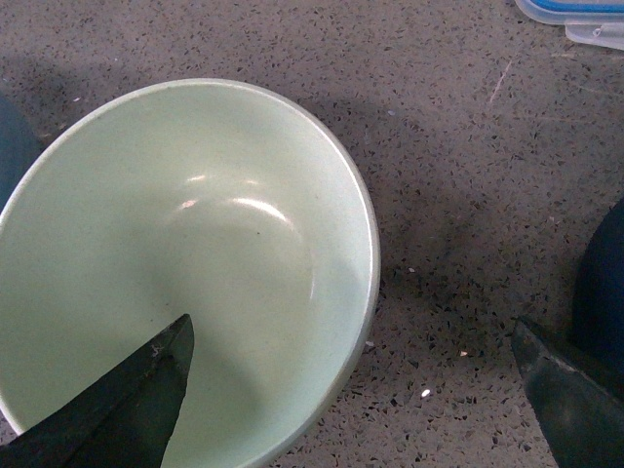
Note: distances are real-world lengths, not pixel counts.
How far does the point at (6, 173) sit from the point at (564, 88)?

0.243 meters.

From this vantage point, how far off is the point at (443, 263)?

0.165 meters.

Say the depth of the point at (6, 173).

0.152 meters.

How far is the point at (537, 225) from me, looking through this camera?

0.164 meters.

